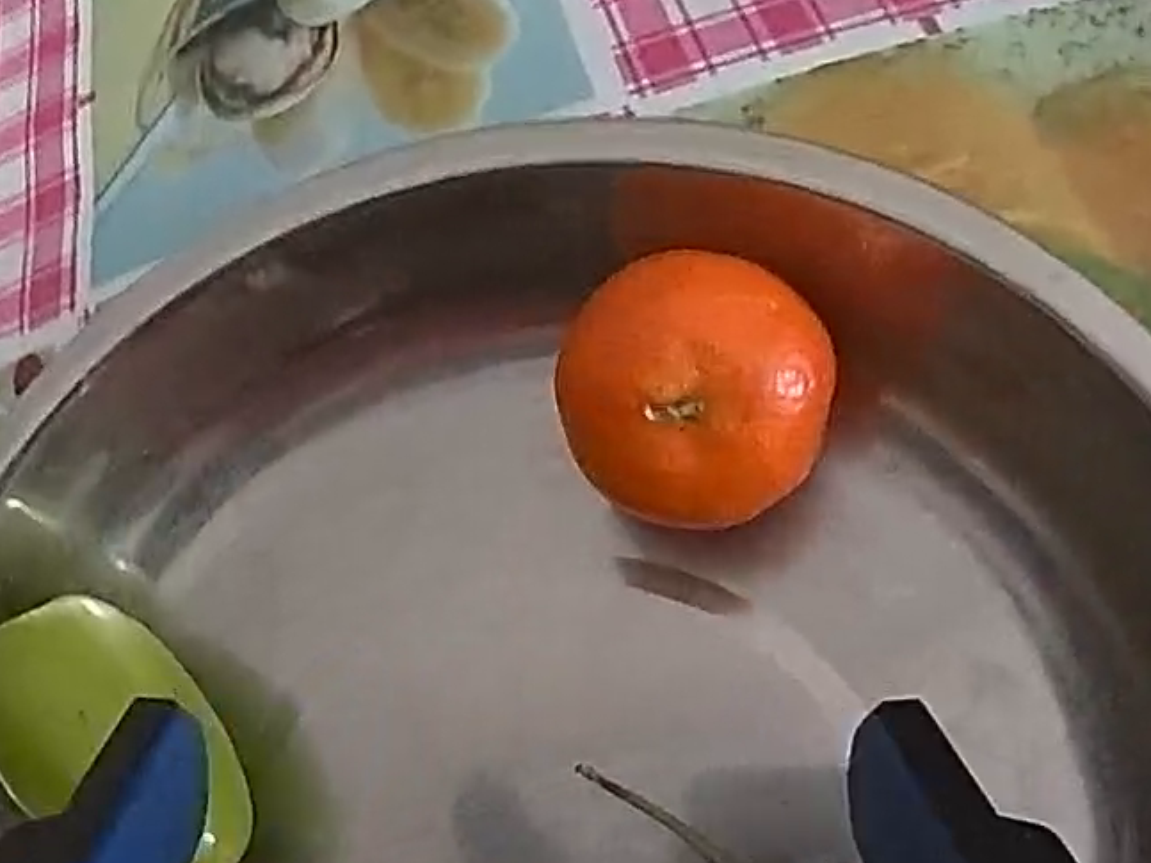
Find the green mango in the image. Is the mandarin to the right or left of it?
right

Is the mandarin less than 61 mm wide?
Yes

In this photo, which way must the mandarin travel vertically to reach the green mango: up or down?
down

